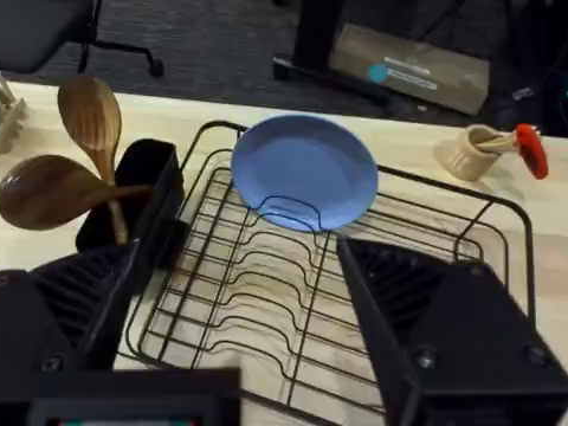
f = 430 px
[request] Report the depth value at the blue plate @ (303, 165). Answer in centimetres.
[reply] 52.9
[request] Report the depth value at the wooden spoon @ (51, 189). Answer in centimetres.
[reply] 35.2
[request] Report the depth value at the rack @ (247, 308). Answer in centimetres.
[reply] 52.6
[request] In the real world, how wide is the blue plate @ (303, 165)? Answer in centimetres.
[reply] 17.4
